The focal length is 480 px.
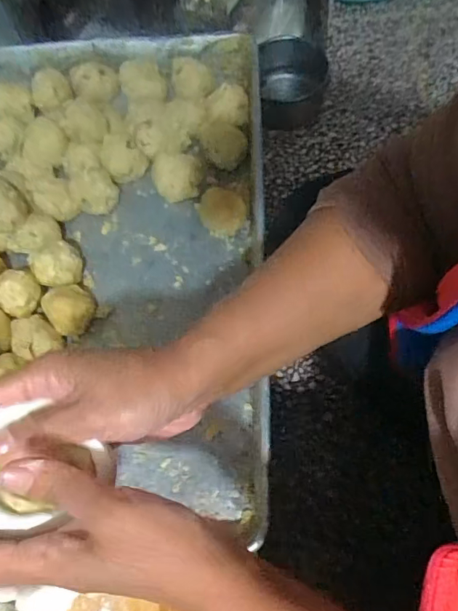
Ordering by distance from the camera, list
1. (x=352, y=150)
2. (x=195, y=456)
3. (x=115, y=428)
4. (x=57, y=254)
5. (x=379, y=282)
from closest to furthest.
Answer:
(x=115, y=428) → (x=379, y=282) → (x=195, y=456) → (x=57, y=254) → (x=352, y=150)

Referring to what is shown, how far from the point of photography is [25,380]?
0.272m

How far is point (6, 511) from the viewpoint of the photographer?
24.7 centimetres

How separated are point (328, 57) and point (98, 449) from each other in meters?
0.972

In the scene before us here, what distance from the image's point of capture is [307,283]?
30.1cm

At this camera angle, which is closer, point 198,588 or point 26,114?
point 198,588

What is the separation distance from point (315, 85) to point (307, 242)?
787 mm

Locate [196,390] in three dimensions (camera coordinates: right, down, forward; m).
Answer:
(-0.017, 0.054, 0.283)

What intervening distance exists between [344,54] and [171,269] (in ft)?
2.439

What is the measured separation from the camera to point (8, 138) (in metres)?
0.627

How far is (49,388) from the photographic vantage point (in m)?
0.273

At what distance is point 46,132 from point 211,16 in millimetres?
244

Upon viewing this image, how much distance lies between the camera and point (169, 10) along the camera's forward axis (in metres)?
1.055

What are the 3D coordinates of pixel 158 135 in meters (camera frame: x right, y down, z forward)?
(-0.071, -0.177, 0.565)

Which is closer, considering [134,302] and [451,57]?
[134,302]

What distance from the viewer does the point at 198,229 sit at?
22.30 inches

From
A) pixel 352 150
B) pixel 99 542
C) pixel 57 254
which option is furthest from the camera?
pixel 352 150

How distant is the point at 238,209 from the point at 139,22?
0.783 meters

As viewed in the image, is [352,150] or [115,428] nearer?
[115,428]

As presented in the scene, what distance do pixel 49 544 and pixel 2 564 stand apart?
2.2 centimetres

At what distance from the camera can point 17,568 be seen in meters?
0.222

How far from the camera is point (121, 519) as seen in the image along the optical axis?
22.0cm

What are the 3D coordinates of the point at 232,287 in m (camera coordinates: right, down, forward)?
(0.008, -0.013, 0.524)
